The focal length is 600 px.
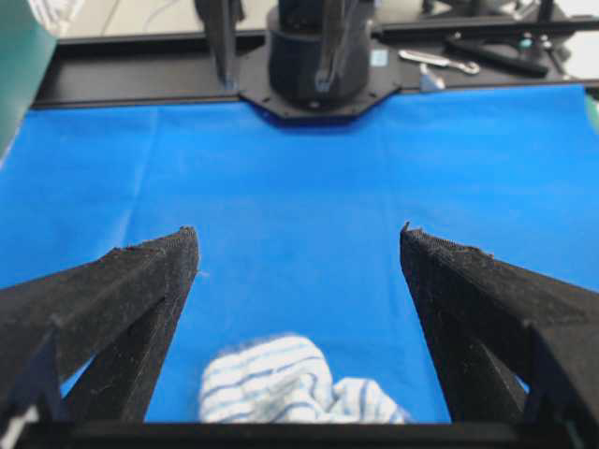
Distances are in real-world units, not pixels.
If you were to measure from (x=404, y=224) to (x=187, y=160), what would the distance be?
0.256 meters

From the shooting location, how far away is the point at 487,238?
1.853 feet

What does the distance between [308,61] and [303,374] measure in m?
0.399

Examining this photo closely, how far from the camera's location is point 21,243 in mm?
597

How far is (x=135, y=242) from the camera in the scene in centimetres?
58.7

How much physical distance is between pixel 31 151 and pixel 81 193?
0.375 feet

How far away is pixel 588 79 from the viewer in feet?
2.434

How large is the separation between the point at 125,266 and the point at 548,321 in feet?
0.270

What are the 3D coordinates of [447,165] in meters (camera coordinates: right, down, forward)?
(0.172, -0.060, 0.644)

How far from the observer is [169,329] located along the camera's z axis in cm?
14.5

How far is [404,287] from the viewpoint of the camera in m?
0.527

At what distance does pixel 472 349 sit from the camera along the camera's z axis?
13.2cm

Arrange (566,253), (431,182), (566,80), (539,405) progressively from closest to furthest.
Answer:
(539,405) → (566,253) → (431,182) → (566,80)

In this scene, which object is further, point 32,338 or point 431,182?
point 431,182

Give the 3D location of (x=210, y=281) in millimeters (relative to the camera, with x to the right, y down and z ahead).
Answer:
(-72, 56, 546)

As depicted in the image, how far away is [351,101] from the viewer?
28.11 inches

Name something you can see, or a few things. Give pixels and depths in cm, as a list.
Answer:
- towel (291,387): 41.4 cm
- cloth we noted loose tools (268,378): 42.9 cm

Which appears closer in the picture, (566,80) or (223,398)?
(223,398)
